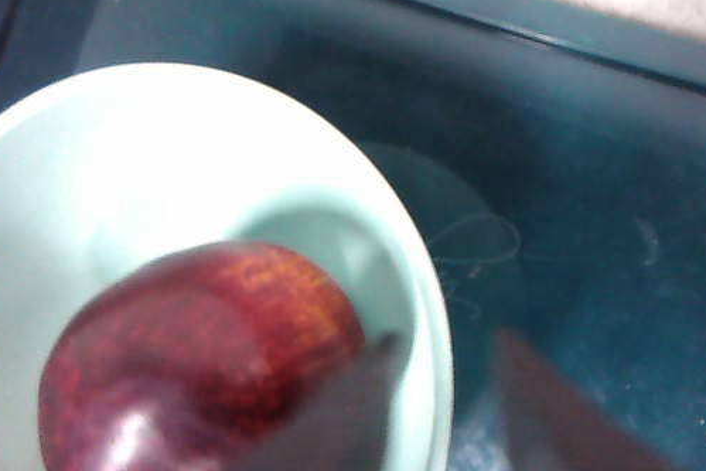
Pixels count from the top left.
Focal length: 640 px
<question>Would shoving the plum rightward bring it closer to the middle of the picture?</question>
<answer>Yes</answer>
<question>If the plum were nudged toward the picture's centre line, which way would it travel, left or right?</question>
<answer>Right</answer>
